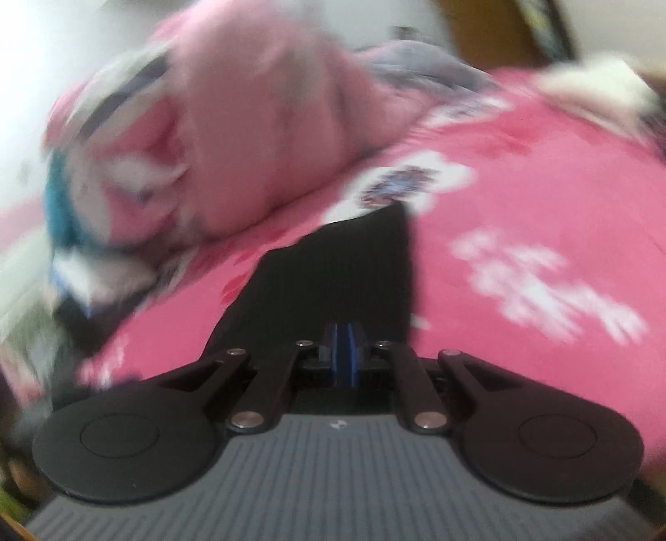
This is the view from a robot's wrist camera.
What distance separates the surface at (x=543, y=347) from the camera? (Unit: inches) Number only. 5.3
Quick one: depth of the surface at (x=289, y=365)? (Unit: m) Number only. 0.082
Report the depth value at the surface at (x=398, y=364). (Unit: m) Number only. 0.083
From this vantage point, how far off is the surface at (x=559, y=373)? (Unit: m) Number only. 0.120
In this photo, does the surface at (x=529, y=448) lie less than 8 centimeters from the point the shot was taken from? Yes
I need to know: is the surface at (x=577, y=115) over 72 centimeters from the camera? No
